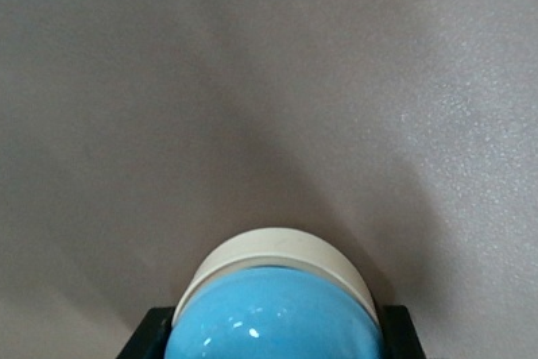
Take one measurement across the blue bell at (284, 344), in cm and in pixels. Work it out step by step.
Actual size ≈ 5.3 cm
Edges: (167, 344), (382, 344)
Size in the image = 382 - 167 = 215 px
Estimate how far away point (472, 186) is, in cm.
14.6
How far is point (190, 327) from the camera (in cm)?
12.7
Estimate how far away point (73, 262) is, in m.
0.154
